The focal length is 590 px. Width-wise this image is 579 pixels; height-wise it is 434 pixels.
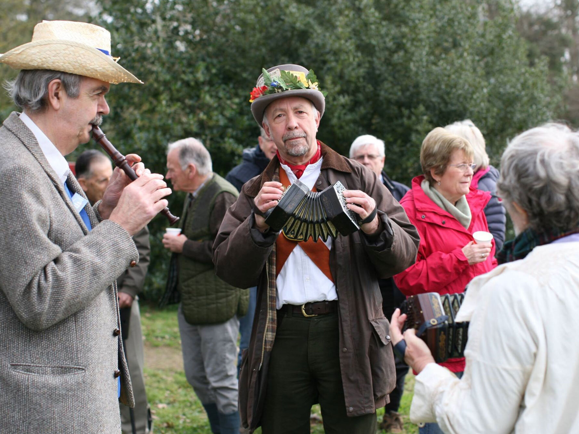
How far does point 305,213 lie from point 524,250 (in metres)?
1.11

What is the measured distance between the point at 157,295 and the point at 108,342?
786 cm

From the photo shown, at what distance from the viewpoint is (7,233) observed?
2.08m

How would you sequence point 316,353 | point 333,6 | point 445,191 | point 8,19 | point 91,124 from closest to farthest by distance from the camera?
point 91,124 → point 316,353 → point 445,191 → point 333,6 → point 8,19

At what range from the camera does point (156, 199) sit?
8.08 ft

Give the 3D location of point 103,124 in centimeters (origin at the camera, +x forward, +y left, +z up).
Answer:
(996, 316, 157)

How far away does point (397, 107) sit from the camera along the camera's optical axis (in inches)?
367

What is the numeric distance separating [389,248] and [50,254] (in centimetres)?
156

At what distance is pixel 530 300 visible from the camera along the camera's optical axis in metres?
1.79

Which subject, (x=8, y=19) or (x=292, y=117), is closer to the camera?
(x=292, y=117)

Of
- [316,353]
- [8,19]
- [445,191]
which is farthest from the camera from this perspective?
[8,19]

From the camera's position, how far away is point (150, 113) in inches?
379

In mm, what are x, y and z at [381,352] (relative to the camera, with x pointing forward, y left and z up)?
(3023, -472, -697)

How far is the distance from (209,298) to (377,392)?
82.4 inches

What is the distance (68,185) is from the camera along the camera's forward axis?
261 cm

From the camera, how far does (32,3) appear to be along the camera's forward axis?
15.0 m

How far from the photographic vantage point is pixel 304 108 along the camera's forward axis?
3318 millimetres

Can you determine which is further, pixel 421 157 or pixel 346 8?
pixel 346 8

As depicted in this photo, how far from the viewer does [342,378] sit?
2.98 meters

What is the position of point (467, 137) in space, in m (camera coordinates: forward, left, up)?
(4.95, -1.49, 0.67)

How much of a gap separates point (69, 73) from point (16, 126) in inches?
11.8

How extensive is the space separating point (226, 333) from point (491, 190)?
8.06 ft

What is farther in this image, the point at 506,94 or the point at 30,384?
the point at 506,94
